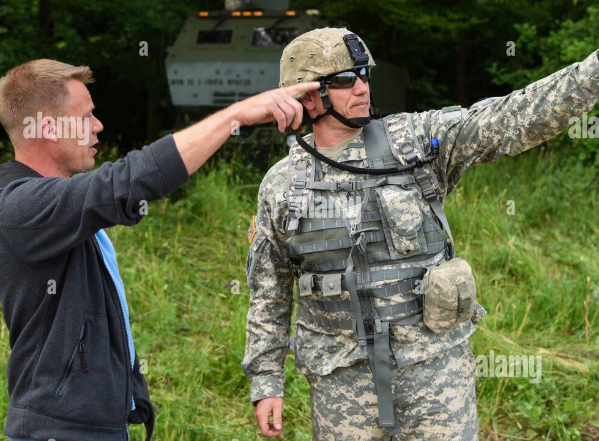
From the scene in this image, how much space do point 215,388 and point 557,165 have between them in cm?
475

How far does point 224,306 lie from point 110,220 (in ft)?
11.7

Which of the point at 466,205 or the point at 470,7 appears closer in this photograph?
the point at 466,205

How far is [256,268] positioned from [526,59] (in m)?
8.82

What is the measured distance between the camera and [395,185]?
108 inches

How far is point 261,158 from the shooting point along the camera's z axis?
374 inches

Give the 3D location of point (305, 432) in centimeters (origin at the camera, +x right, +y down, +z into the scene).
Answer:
(3, 109, 418)

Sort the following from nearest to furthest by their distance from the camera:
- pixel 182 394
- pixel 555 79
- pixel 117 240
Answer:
pixel 555 79 → pixel 182 394 → pixel 117 240

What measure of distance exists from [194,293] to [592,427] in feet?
9.11

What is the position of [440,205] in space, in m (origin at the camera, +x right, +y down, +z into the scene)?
(0.49, -0.05, 2.82)

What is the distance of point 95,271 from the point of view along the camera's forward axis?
2328mm

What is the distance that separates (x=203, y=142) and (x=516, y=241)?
4411 mm

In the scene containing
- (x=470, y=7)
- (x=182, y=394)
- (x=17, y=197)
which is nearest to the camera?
(x=17, y=197)

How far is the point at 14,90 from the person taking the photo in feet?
7.51

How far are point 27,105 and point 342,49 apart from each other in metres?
1.06

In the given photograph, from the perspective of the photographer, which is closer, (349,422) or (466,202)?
(349,422)

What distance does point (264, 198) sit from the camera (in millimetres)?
2901

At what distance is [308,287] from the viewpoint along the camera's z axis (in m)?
2.81

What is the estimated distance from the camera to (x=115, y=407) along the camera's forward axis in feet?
7.60

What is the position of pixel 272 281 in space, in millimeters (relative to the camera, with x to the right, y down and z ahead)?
(-96, 218, 2947)

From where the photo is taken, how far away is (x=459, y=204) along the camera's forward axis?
255 inches

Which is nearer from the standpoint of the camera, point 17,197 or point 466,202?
point 17,197

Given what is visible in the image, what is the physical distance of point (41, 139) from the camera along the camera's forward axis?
7.55 feet
